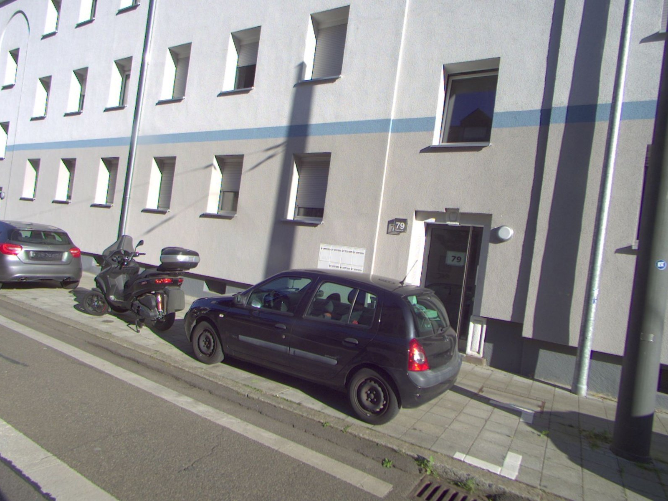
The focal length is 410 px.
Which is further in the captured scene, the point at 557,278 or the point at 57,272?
the point at 57,272

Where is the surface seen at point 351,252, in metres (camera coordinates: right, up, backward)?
(0.35, -0.03, -8.42)

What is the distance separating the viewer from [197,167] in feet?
35.8

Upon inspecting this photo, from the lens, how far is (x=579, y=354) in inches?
253

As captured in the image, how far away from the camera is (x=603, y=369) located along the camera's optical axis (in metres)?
6.26

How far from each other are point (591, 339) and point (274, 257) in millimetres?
6194

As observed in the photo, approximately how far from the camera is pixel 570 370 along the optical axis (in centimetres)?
647

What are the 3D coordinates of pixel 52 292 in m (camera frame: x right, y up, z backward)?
(-6.42, -0.92, -9.20)

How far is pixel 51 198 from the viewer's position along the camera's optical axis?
48.0ft

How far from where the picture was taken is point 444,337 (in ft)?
14.8

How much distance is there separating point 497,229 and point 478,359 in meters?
2.18

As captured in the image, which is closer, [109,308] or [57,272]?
[109,308]

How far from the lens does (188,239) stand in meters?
10.9

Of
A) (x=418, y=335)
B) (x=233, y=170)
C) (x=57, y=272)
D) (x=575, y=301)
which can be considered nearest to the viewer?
(x=418, y=335)

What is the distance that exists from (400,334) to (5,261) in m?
8.47

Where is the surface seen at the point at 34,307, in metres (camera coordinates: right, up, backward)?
(-5.48, -1.01, -7.36)

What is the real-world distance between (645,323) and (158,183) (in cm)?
1178

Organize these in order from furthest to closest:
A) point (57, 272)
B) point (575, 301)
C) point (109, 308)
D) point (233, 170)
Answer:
point (233, 170)
point (57, 272)
point (109, 308)
point (575, 301)

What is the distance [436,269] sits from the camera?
935 centimetres

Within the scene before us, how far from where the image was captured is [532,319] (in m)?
6.69

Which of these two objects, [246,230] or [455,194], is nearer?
[455,194]

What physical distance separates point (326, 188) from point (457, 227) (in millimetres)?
3055

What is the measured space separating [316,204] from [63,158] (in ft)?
35.3
